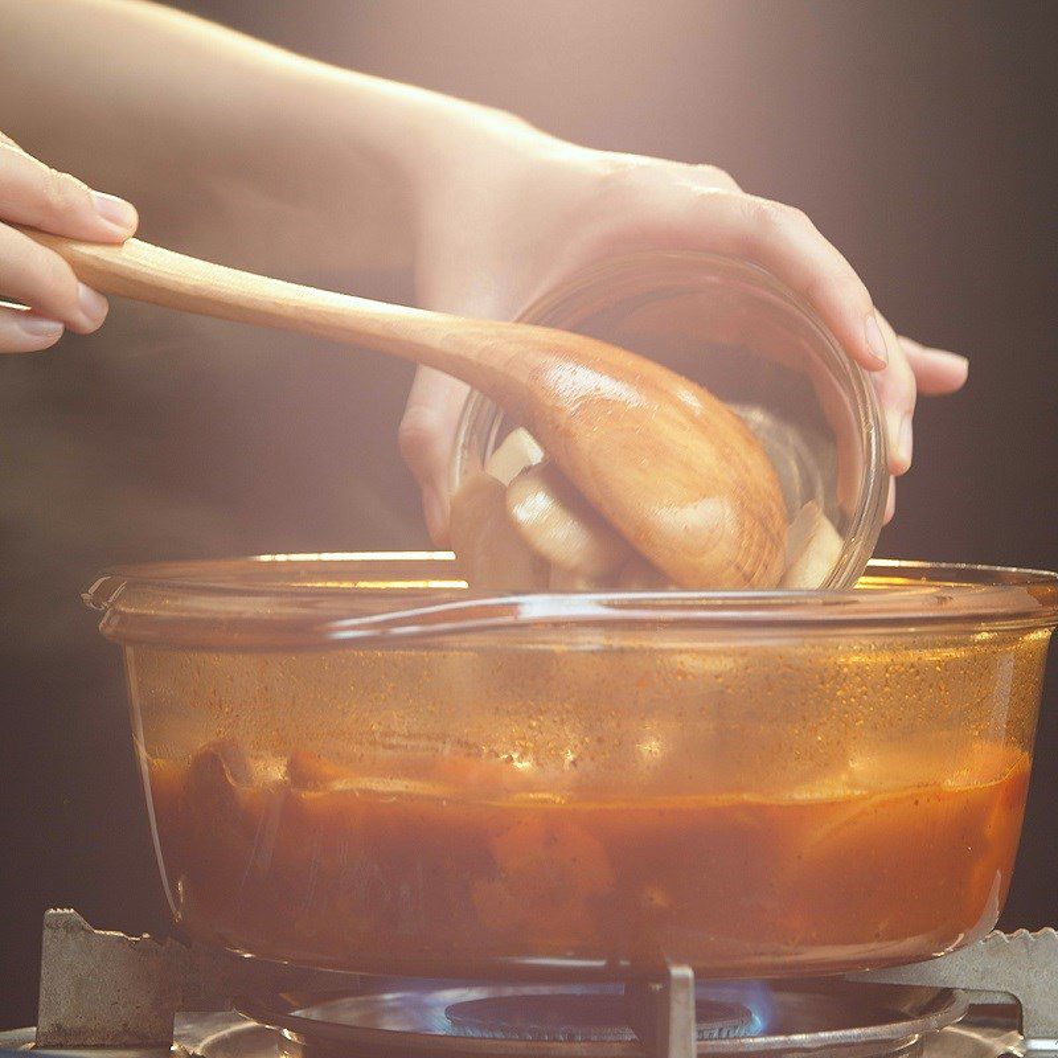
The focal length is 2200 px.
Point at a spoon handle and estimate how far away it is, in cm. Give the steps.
Pixel: (261, 299)
Endpoints: (23, 232), (475, 359)
Size in the image = √((475 − 23)² + (359 − 232)²) = 470 px
Actual size ≈ 10.8 cm
Depth = focal length × actual size ÷ size in the image = 2200 × 10.8 ÷ 470 = 50.6 cm
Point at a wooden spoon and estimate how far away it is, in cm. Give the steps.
Pixel: (545, 388)
Endpoints: (21, 229), (783, 515)
Size in the image = √((783 − 21)² + (515 − 229)²) = 814 px
Actual size ≈ 18.5 cm
Depth = focal length × actual size ÷ size in the image = 2200 × 18.5 ÷ 814 = 50.0 cm
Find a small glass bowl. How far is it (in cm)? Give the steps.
Pixel: (741, 370)
Endpoints: (554, 291), (884, 454)
Size in the image = √((884 − 554)² + (454 − 291)²) = 368 px
Actual size ≈ 9.1 cm
Depth = focal length × actual size ÷ size in the image = 2200 × 9.1 ÷ 368 = 54.4 cm
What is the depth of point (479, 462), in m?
0.555
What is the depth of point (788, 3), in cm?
71.3
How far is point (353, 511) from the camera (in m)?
0.748
